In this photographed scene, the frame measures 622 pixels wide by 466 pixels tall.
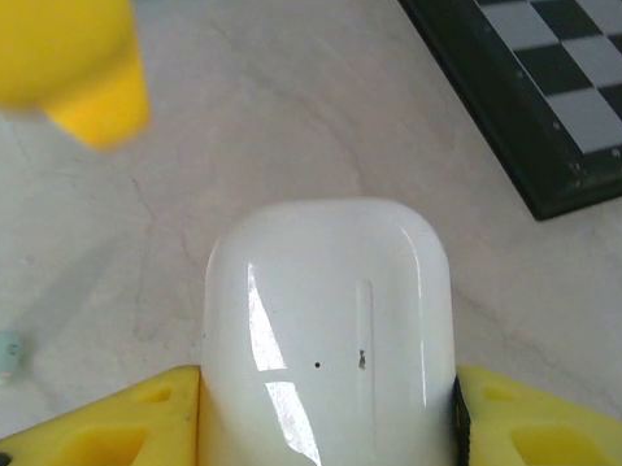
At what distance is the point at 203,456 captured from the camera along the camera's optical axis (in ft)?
0.272

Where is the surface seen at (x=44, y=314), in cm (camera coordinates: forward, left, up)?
(23.1, 11.9, -3.6)

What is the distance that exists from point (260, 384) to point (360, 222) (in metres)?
0.031

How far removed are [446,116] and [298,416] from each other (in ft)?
0.934

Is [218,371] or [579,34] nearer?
[218,371]

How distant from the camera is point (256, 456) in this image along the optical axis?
7.9cm

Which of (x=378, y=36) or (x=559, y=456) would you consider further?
(x=378, y=36)

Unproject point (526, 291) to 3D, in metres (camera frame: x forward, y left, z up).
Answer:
(0.278, -0.118, -0.032)

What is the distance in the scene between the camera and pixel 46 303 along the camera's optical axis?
233 mm

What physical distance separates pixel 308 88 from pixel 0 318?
208mm

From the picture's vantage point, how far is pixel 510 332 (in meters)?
0.264

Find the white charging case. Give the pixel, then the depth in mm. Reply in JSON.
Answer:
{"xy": [325, 323], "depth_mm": 82}

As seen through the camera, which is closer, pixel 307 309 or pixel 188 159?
pixel 307 309

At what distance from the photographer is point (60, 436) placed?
0.072 meters

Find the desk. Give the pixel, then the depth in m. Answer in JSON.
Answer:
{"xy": [300, 88], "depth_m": 0.318}

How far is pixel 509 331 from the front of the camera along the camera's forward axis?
265 mm

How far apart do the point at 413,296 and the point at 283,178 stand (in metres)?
0.208

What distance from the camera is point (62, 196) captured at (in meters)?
0.258

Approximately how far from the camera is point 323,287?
0.084 m
